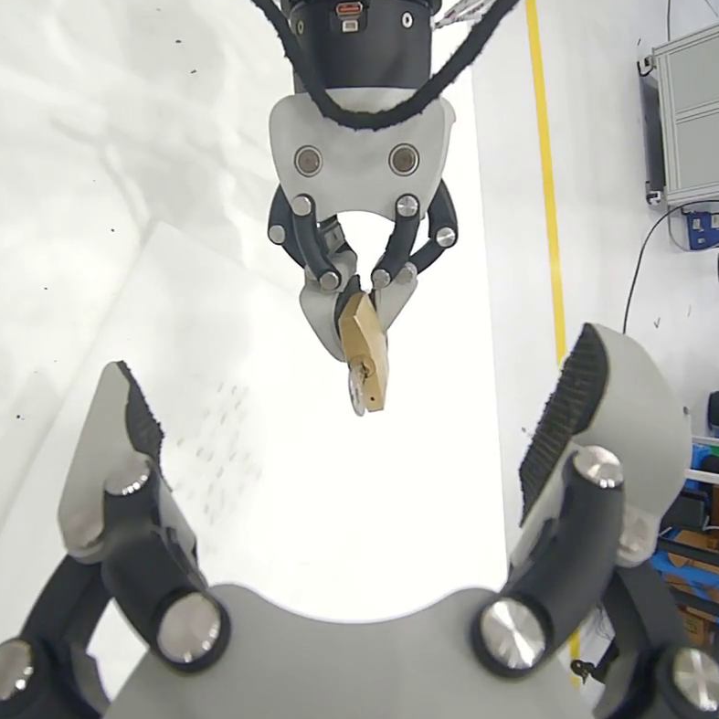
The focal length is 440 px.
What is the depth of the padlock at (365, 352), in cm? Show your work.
Real span ≈ 5.2 cm
Edges: (354, 293), (377, 410)
Span in pixels = √((377 - 354)² + (410 - 293)²) = 119 px
Distance from the camera = focal length × real span / span in pixels = 440 × 5.2 / 119 = 19.2 cm
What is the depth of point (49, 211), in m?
0.277
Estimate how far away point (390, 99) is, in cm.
15.7
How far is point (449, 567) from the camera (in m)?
0.499
